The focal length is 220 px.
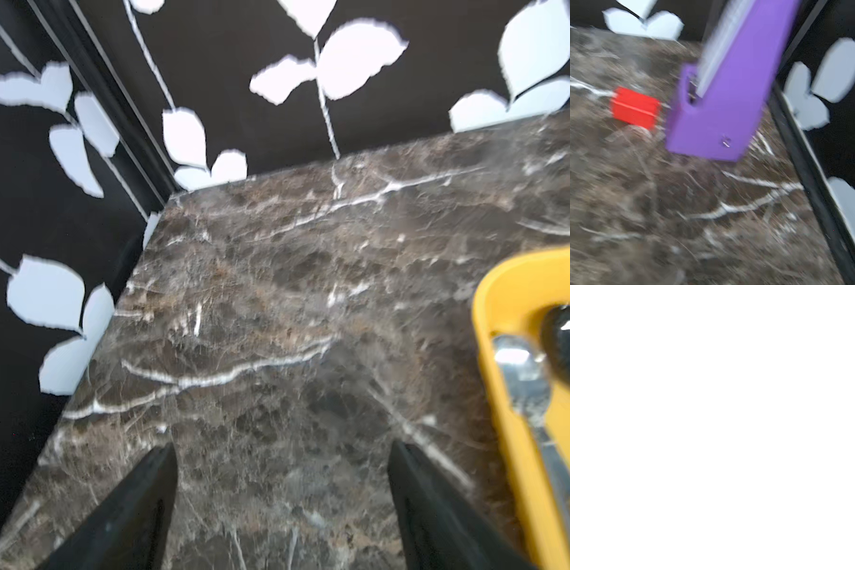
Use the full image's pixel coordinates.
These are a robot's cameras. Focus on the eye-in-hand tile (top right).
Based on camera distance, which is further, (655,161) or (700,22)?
(700,22)

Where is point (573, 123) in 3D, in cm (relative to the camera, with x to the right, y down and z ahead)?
(-18.0, -2.4, 26.6)

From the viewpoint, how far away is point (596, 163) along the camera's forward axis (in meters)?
0.25

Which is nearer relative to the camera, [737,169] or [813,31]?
[737,169]

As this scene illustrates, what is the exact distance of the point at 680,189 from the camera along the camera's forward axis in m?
0.27

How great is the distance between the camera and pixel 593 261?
0.19m

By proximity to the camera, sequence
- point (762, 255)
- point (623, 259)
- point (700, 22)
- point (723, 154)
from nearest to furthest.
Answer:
point (623, 259), point (762, 255), point (723, 154), point (700, 22)

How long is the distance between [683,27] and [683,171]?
301 mm

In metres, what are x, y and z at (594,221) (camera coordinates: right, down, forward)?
(-0.124, 0.076, 0.211)

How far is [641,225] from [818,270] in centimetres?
21.1

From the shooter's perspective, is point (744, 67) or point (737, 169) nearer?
point (744, 67)

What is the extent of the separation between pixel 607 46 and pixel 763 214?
347 mm

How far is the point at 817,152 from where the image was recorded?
457mm

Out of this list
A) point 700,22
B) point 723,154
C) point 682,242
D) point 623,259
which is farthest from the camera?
point 700,22

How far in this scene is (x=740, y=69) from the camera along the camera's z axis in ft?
0.76

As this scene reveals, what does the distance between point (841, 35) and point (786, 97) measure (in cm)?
13.4

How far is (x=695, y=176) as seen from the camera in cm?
28.8

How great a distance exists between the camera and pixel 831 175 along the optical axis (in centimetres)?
42.8

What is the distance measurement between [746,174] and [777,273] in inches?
4.63

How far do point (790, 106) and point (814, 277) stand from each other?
13.18 inches

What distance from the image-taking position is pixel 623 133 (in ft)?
0.93

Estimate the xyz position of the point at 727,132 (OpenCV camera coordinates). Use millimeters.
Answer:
(15, -9, 281)

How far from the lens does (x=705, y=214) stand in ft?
0.86
